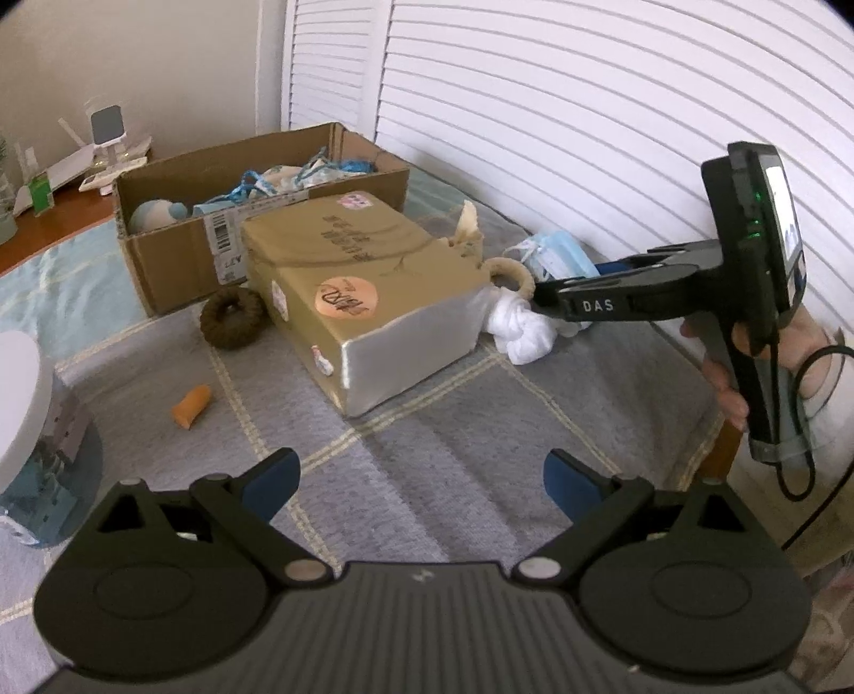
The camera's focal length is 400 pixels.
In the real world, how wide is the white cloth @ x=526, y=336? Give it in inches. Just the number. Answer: 1.7
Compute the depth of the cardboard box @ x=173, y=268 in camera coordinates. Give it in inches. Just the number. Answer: 8.6
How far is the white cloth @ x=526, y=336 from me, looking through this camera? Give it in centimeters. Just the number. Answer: 23.3
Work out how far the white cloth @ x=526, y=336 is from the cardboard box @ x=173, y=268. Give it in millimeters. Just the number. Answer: 231
